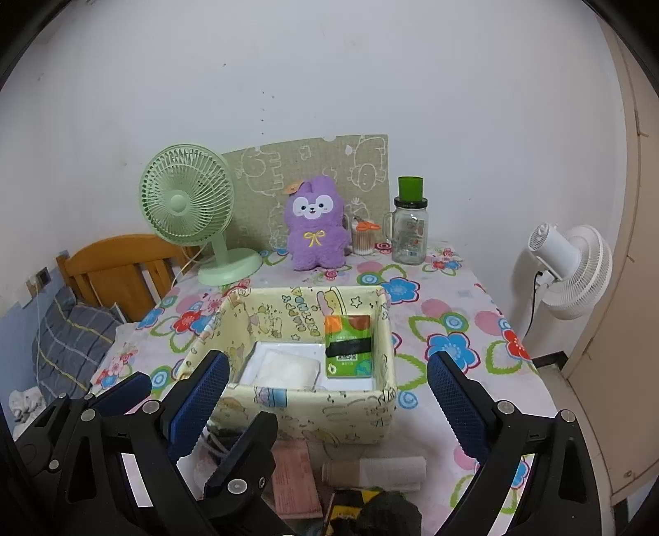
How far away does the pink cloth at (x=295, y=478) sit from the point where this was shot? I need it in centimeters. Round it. 18 cm
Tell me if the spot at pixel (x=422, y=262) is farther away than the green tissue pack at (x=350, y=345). Yes
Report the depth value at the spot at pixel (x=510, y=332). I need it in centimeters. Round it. 32 cm
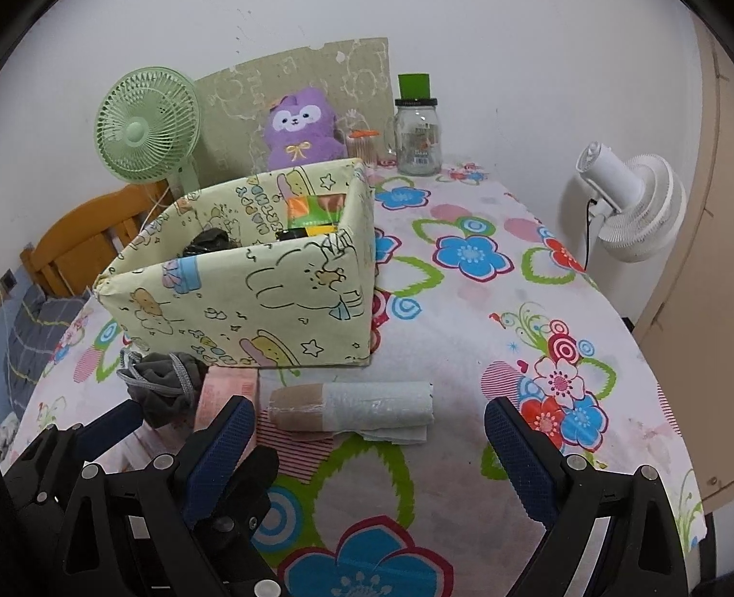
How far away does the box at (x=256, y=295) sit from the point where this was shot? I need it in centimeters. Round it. 15 cm
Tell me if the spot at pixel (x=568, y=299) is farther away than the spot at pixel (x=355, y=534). Yes
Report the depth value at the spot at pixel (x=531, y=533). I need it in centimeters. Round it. 10 cm
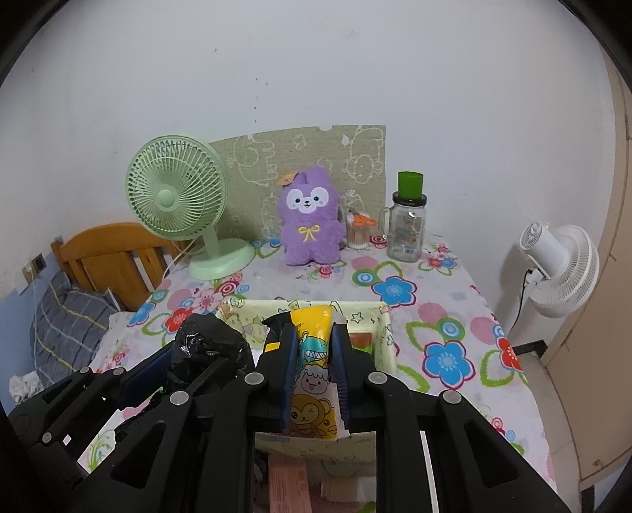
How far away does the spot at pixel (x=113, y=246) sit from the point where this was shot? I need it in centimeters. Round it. 66 cm
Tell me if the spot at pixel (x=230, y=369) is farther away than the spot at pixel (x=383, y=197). No
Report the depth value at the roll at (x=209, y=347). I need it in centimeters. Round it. 11 cm
